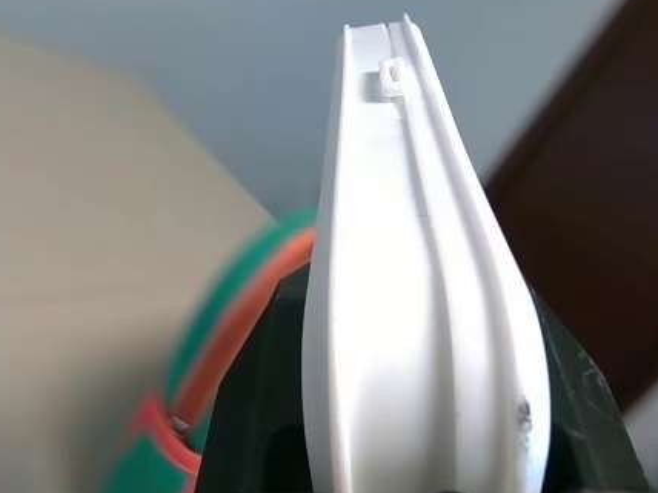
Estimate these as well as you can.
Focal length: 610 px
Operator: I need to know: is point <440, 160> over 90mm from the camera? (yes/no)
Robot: Yes
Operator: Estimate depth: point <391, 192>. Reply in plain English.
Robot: Point <391, 192> lies at roughly 102mm from the camera.
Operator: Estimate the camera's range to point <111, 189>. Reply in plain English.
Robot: Point <111, 189> appears at a camera distance of 793mm.
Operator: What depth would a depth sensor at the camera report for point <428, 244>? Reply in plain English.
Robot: From the lens, point <428, 244> is about 91mm away.
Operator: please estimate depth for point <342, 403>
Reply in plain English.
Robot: Point <342, 403> appears at a camera distance of 75mm.
